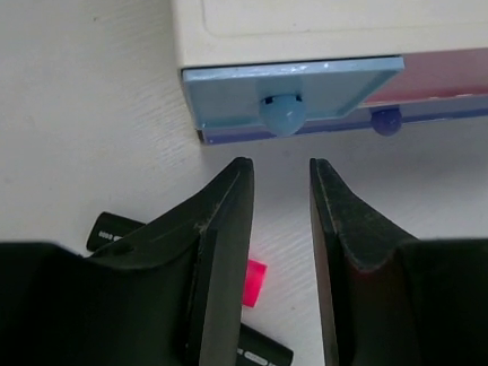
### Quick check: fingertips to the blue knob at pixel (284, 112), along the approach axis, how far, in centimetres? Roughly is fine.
Looks like 3 cm.

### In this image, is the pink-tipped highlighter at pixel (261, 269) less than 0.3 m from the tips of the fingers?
Yes.

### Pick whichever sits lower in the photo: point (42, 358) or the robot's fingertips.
In the photo, point (42, 358) appears lower than the robot's fingertips.

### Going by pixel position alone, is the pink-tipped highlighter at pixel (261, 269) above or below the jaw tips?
The pink-tipped highlighter at pixel (261, 269) appears below the jaw tips in the picture.

